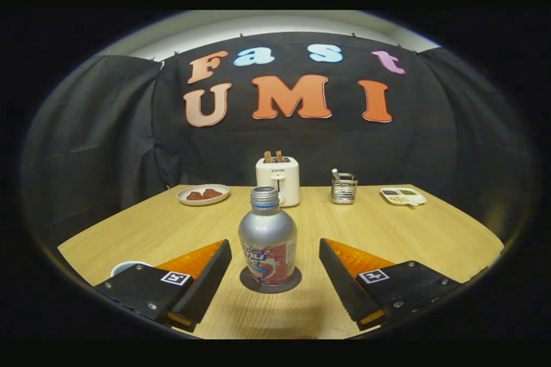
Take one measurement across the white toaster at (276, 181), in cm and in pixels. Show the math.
Real size ≈ 14.7 cm
Edges: (256, 182), (298, 181)
Apparent size = √((298 − 256)² + (182 − 181)²) = 42 px
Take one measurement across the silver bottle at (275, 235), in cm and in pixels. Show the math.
Real size ≈ 7.2 cm
Edges: (238, 235), (296, 235)
Apparent size = 296 − 238 = 58 px
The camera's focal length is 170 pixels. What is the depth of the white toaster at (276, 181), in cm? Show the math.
Depth = focal length × real size ÷ apparent size = 170 × 14.7 ÷ 42 = 59.5 cm
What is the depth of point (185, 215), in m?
0.544
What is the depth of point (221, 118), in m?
0.916
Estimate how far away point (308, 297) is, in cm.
20.2
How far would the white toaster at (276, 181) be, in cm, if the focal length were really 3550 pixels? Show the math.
Depth = focal length × real size ÷ apparent size = 3550 × 14.7 ÷ 42 = 1242.5 cm
